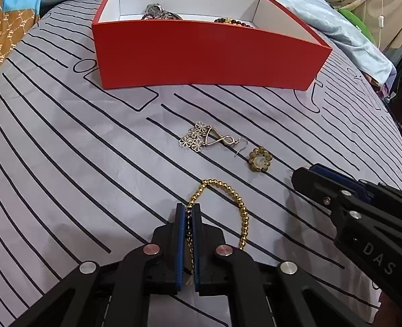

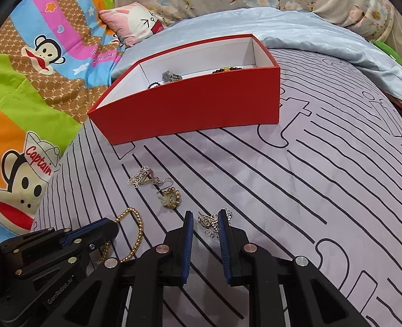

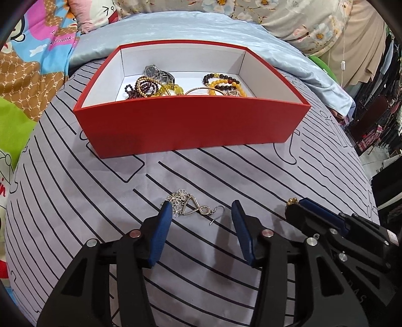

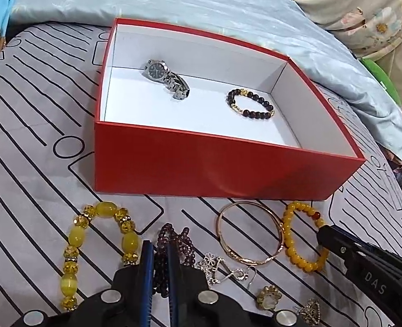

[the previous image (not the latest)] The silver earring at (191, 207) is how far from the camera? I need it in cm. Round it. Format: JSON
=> {"result_cm": 13}
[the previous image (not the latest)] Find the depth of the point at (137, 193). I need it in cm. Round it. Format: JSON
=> {"result_cm": 13}
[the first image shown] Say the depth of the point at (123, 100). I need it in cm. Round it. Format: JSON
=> {"result_cm": 16}
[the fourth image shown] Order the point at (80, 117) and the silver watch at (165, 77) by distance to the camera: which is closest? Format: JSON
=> {"result": "point at (80, 117)"}
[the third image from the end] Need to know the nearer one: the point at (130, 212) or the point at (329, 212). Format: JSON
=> {"result": "point at (329, 212)"}
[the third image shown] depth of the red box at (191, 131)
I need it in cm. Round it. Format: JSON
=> {"result_cm": 13}
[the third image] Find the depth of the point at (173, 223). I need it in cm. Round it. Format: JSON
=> {"result_cm": 12}
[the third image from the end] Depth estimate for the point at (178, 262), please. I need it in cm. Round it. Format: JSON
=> {"result_cm": 7}
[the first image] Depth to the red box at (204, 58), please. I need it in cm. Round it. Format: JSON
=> {"result_cm": 16}
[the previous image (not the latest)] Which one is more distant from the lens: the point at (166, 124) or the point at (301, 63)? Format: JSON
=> {"result": "point at (301, 63)"}
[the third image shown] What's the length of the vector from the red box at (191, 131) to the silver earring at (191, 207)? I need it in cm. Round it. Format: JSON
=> {"result_cm": 7}
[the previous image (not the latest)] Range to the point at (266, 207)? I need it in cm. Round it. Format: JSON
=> {"result_cm": 14}
